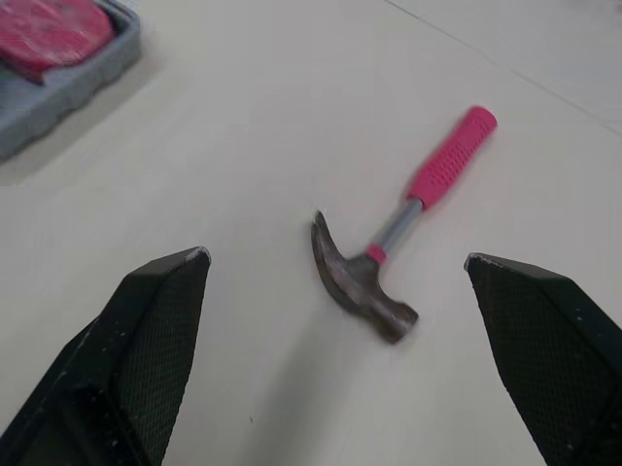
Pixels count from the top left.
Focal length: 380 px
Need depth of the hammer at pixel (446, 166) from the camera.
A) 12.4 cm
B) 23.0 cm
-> B
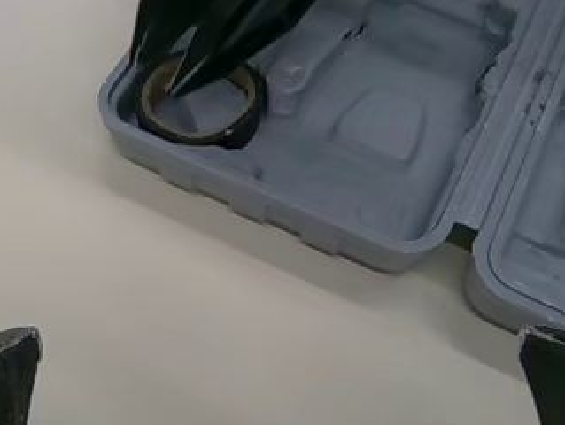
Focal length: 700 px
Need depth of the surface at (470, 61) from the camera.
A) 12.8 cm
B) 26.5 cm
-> B
